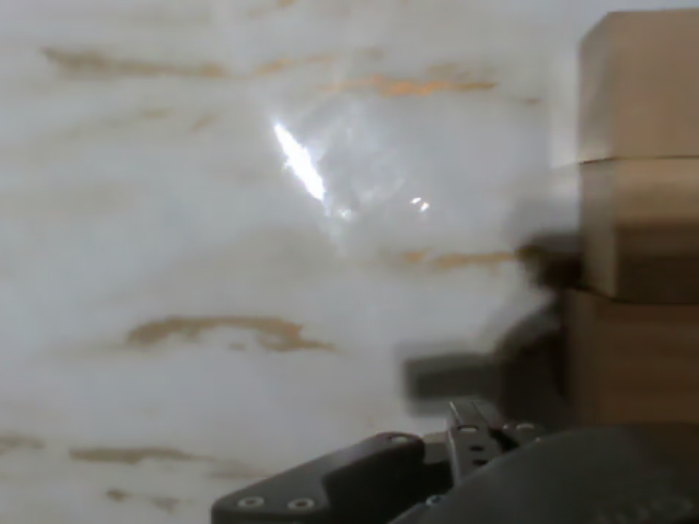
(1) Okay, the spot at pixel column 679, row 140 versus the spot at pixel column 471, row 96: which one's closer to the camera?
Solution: The spot at pixel column 679, row 140
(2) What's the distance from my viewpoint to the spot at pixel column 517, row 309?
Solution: 33.0 centimeters
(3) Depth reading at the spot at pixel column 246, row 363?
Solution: 34.8 centimeters
